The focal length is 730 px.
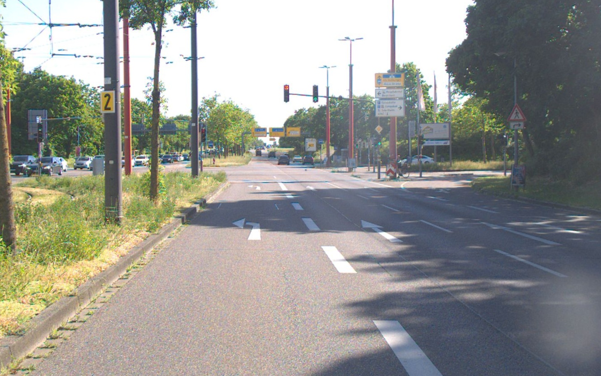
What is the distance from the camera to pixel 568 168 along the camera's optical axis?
33785 millimetres

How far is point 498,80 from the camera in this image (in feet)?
130

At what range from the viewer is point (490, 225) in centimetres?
1777

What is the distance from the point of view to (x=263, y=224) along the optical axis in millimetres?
17314

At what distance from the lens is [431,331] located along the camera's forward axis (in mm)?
6833

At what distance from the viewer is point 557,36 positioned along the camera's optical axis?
91.0 ft

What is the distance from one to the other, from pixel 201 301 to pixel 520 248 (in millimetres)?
7466

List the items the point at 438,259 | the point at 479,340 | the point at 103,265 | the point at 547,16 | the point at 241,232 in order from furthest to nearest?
the point at 547,16 → the point at 241,232 → the point at 438,259 → the point at 103,265 → the point at 479,340

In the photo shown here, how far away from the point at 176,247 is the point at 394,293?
4.96 m

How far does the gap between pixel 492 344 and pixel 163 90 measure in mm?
14476

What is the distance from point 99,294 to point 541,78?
2395 cm

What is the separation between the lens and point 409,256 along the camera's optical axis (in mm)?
11956

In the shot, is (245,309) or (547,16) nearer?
(245,309)

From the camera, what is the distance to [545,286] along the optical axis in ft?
30.7

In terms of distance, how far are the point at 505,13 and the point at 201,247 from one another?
21212 mm

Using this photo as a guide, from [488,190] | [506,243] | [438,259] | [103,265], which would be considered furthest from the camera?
[488,190]

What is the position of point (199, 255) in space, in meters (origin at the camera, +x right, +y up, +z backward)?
(-1.59, -1.02, -11.48)

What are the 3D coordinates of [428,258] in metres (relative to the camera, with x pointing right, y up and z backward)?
(2.01, -1.06, -11.68)

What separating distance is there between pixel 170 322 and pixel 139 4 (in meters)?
13.6

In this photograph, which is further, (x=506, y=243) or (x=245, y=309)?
(x=506, y=243)

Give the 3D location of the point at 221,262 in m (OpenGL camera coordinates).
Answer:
(-1.16, -1.05, -10.72)

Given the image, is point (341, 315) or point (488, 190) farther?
point (488, 190)

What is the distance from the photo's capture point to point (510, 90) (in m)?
34.0
